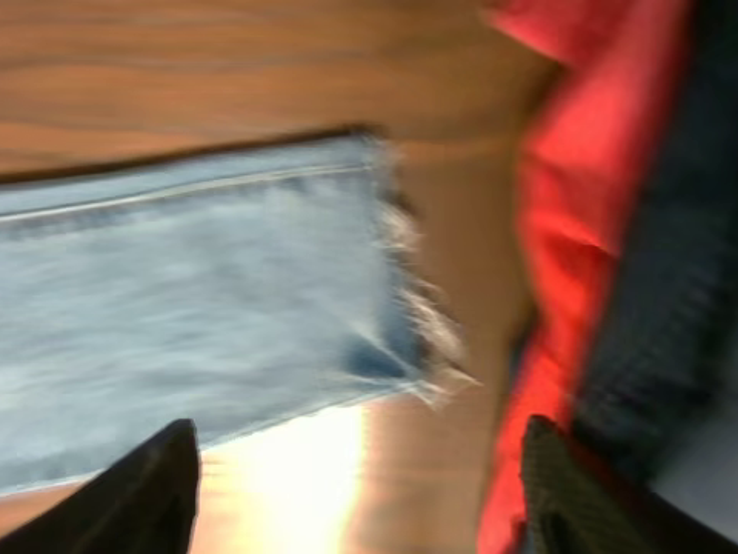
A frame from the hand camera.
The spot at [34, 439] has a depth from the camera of 25.9 cm.
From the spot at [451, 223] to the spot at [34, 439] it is 24.3 cm.
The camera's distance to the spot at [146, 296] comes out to 23.1 cm.
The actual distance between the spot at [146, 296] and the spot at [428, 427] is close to 15.7 cm.
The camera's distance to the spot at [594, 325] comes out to 20.8 cm.
